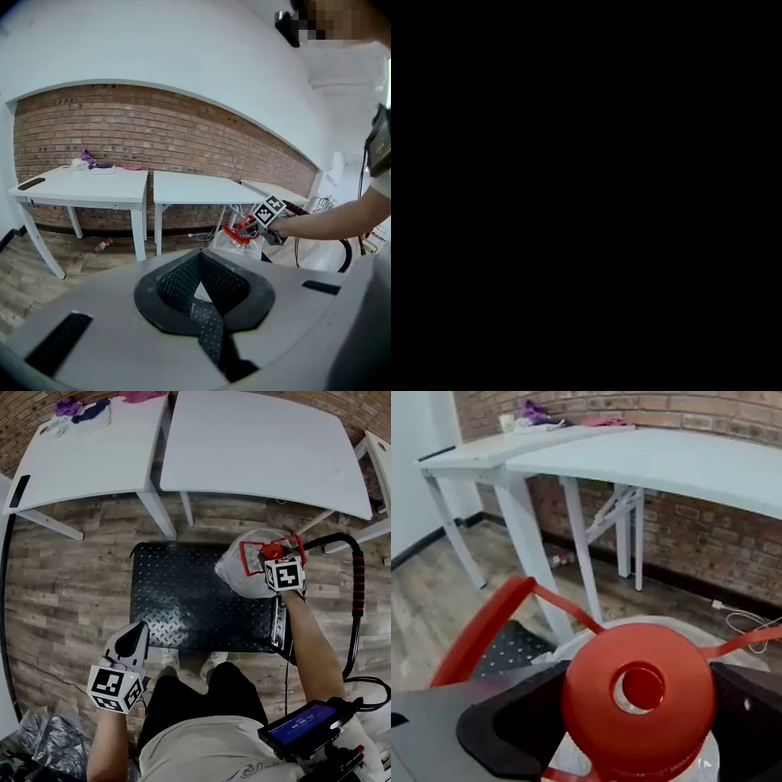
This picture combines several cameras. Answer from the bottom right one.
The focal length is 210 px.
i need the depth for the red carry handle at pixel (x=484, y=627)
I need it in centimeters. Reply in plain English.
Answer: The camera is separated from the red carry handle at pixel (x=484, y=627) by 11.9 centimeters.
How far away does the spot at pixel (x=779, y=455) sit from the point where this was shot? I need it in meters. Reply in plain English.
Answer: From where the picture was taken, the spot at pixel (x=779, y=455) is about 0.305 meters away.
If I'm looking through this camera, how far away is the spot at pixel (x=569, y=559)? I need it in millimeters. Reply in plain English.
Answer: The spot at pixel (x=569, y=559) sits 1286 millimeters from the camera.
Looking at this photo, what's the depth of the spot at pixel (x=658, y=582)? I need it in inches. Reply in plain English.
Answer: In camera coordinates, the spot at pixel (x=658, y=582) has a depth of 42.2 inches.
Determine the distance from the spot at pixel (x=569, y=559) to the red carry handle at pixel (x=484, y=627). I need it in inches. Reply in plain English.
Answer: From the spot at pixel (x=569, y=559) to the red carry handle at pixel (x=484, y=627) it is 46.5 inches.
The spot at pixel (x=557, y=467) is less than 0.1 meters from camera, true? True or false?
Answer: false
